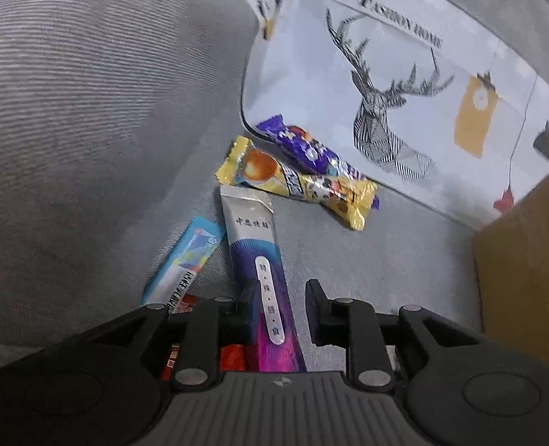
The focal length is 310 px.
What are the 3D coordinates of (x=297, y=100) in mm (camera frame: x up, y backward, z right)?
(133, -321, 24)

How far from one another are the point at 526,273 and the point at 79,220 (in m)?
0.332

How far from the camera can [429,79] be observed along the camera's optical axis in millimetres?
356

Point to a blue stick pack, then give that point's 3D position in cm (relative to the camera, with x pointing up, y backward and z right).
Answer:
[187,258], at (-2.3, -19.8, -5.7)

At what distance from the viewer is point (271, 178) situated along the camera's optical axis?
0.234 meters

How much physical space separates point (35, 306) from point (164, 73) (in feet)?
0.305

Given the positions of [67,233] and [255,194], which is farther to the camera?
[255,194]

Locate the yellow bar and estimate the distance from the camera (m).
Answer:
(293, 182), 0.234 m

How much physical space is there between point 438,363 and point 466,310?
0.246 meters

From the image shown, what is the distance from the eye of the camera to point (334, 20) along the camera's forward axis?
1.090 feet

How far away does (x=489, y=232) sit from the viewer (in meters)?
0.293

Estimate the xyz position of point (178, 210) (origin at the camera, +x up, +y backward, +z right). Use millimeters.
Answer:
(8, -206, -65)

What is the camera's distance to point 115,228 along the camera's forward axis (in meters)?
0.116

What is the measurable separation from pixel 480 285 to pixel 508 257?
0.149 ft

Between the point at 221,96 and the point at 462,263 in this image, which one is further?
the point at 462,263

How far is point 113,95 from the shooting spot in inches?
3.16

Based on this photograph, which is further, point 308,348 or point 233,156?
point 233,156

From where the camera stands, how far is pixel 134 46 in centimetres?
8.2

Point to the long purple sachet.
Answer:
(266, 283)

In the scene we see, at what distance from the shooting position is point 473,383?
52 millimetres
